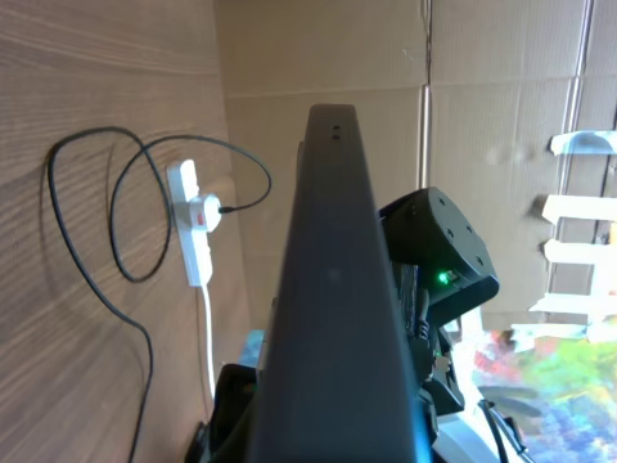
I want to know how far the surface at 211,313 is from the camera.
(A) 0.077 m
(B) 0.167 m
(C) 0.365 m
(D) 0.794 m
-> D
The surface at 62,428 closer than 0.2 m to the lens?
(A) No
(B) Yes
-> A
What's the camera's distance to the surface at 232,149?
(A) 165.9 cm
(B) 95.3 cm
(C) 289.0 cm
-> B
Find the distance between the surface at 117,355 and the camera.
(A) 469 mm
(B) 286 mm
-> A
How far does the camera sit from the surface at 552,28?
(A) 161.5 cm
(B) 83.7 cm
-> B
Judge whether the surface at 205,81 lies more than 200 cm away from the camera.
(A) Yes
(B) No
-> B
